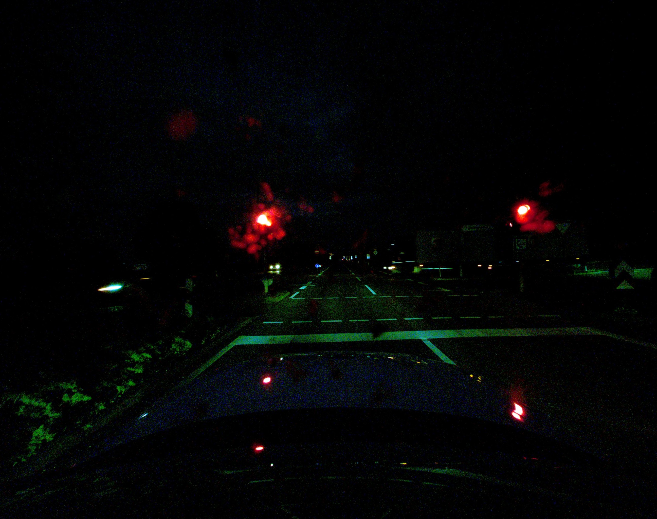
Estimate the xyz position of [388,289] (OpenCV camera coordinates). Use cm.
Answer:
(281, 154, 1235)

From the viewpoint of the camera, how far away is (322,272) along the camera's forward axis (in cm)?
2986

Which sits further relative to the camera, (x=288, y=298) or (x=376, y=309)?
(x=288, y=298)

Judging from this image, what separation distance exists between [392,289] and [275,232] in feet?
20.6

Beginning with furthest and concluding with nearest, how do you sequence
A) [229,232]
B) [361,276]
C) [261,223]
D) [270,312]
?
[229,232], [361,276], [261,223], [270,312]

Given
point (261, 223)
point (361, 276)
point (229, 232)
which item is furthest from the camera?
point (229, 232)

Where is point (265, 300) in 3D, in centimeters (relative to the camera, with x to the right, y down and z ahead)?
(-251, 156, 914)

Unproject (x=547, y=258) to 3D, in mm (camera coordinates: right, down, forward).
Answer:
(19694, -1, 22616)

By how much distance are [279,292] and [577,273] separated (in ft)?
66.9

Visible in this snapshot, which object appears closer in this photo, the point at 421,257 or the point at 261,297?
the point at 261,297

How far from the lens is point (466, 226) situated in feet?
57.6

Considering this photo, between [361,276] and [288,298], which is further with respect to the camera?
[361,276]

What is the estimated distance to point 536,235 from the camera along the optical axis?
22.3 meters

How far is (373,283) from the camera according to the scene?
15.2 meters

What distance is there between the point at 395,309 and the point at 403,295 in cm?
289

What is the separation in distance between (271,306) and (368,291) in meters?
4.96

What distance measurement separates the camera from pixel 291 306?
8.27 metres

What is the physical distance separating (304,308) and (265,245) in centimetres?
429

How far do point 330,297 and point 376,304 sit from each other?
7.81 ft

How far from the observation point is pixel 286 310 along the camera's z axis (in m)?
7.52

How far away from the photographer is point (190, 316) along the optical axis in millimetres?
4542

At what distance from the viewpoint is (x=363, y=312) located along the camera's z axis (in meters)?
7.00

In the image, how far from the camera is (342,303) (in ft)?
27.5
